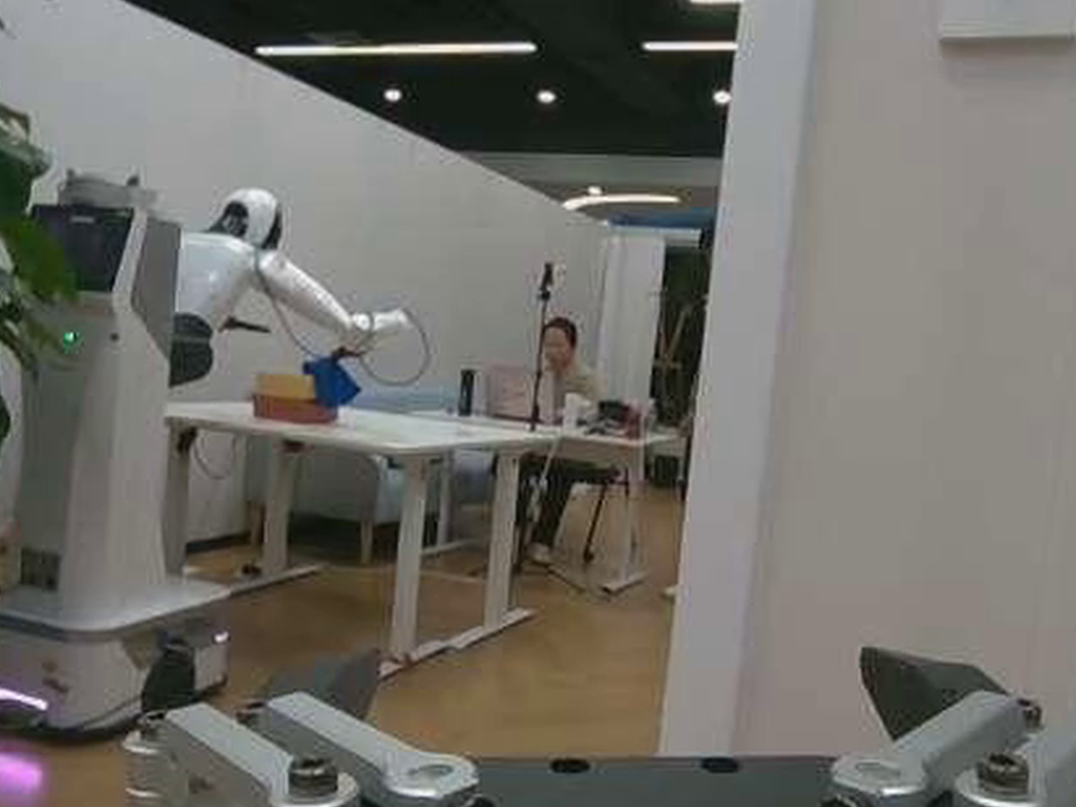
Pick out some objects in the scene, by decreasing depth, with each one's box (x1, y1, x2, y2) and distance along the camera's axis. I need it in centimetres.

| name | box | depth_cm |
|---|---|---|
| laptop | [484, 367, 555, 424] | 462.9 |
| white table | [435, 414, 683, 595] | 453.9 |
| orange box | [254, 393, 338, 424] | 328.0 |
| white table | [168, 404, 550, 673] | 323.2 |

